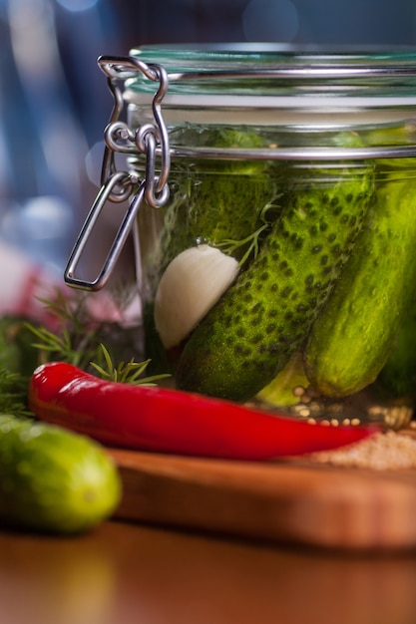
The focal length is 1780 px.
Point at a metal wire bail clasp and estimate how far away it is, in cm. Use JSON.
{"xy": [124, 178], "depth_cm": 49.8}
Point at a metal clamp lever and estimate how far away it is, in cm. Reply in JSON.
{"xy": [116, 241], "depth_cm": 47.0}
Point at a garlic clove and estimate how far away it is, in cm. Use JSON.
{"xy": [191, 290], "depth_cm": 48.6}
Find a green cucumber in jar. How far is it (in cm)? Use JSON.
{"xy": [279, 287], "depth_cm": 47.7}
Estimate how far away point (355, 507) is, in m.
0.423
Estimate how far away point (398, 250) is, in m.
0.486
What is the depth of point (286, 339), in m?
0.481
